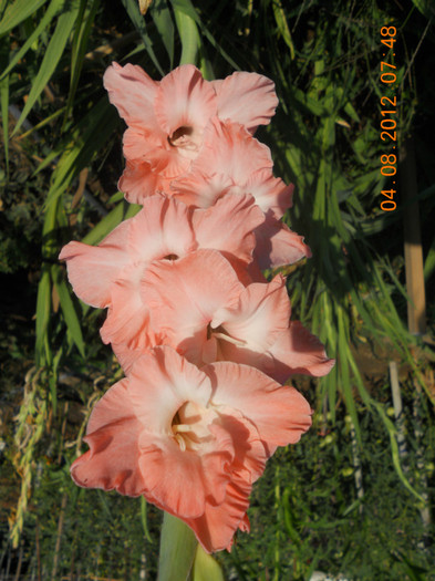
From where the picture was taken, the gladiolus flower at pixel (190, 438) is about 35 cm away.
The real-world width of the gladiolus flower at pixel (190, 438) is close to 12 cm.
